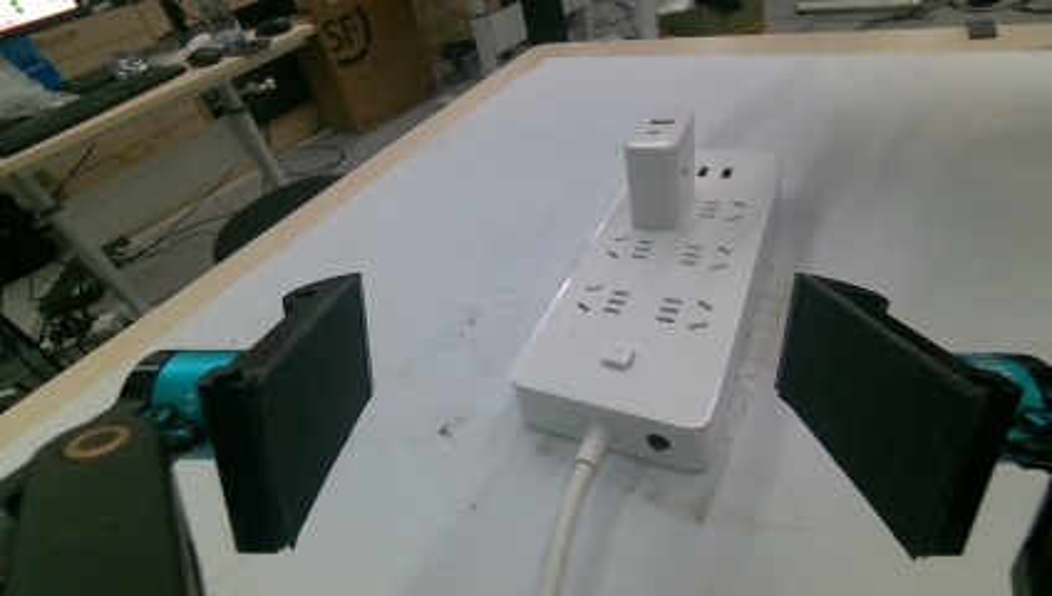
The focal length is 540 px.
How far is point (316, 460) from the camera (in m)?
0.083
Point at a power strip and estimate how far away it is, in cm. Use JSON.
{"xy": [626, 366], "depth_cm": 22.4}
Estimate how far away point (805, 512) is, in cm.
19.4
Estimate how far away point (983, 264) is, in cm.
26.7
